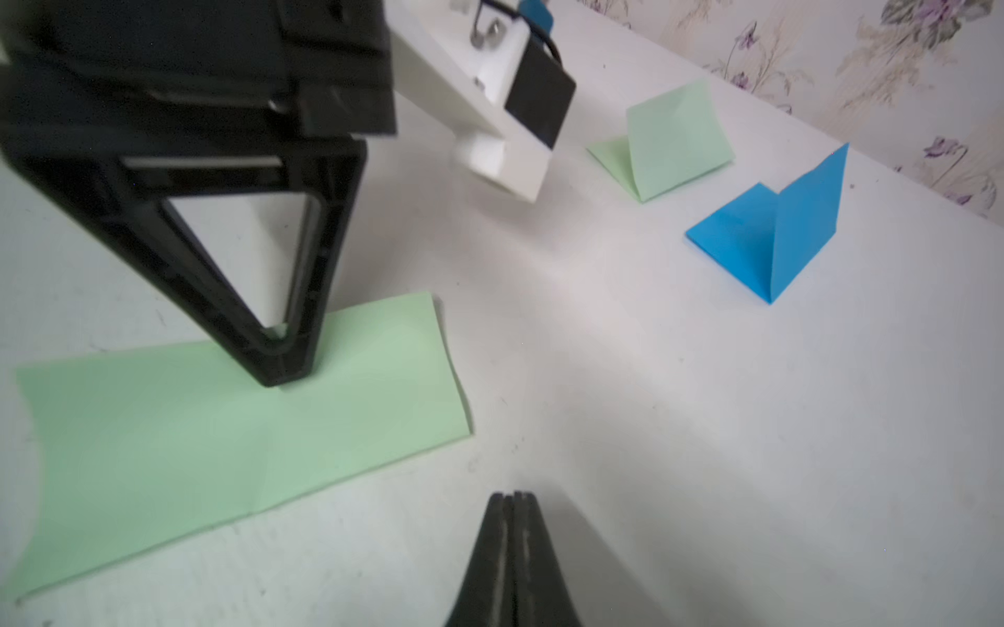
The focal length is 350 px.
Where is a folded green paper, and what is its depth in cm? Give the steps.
Pixel: (669, 146)
Endpoints: (641, 103), (678, 185)
Span in pixels = √((678 - 641)² + (185 - 103)²) = 90 px
Actual span ≈ 6.2 cm
Distance = focal length · actual span / span in pixels = 350 · 6.2 / 90 = 24.1 cm
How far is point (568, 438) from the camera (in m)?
0.133
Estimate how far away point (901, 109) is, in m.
0.355
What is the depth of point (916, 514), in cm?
13.8
